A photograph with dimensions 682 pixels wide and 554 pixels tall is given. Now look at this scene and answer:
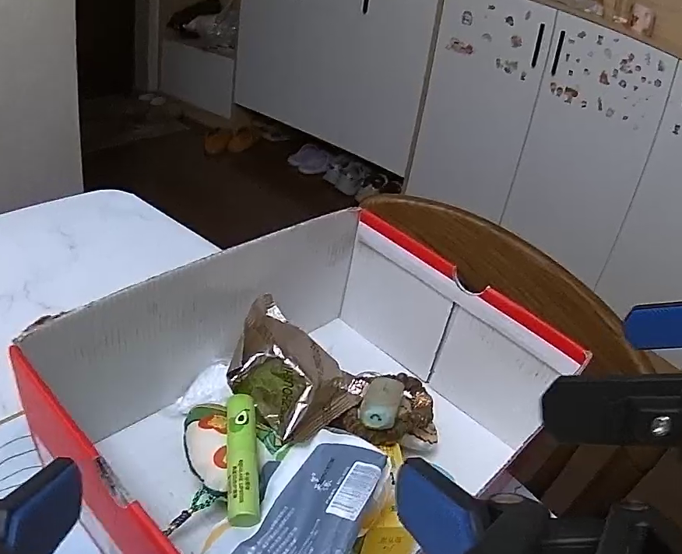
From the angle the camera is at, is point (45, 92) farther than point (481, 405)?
Yes

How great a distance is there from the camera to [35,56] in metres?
1.12

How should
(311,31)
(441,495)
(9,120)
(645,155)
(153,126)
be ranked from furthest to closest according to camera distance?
1. (153,126)
2. (311,31)
3. (645,155)
4. (9,120)
5. (441,495)

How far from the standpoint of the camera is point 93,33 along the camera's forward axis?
2682mm

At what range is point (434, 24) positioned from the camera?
1.89 m

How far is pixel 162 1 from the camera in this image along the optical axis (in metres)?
2.78

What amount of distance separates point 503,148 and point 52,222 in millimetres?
1633

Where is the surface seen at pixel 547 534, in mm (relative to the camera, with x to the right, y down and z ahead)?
(39, 44, 92)

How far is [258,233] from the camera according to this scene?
209.9 cm

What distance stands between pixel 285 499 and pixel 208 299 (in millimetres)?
144

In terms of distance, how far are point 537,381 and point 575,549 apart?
1.029ft

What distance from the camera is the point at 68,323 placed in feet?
0.96

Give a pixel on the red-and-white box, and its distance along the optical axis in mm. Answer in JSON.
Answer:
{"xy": [169, 306], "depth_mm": 348}

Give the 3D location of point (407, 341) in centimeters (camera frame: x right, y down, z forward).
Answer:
(5.3, 5.1, 46.1)

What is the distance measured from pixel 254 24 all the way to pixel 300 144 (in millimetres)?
637

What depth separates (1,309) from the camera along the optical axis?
1.438 feet

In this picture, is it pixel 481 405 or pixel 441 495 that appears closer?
pixel 441 495

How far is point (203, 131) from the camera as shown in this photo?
111.32 inches
